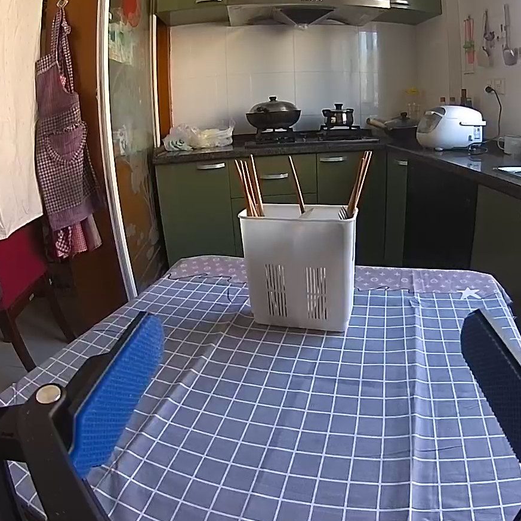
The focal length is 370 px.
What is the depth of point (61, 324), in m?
1.43
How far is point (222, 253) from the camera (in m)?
2.04
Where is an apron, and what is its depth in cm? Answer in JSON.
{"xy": [64, 156], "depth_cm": 116.5}
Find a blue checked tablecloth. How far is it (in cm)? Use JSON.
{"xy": [311, 419], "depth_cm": 32.2}
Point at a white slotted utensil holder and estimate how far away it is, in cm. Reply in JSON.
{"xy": [301, 271], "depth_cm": 45.0}
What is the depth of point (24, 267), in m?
1.15
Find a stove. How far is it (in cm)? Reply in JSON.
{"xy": [305, 136], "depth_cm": 214.6}
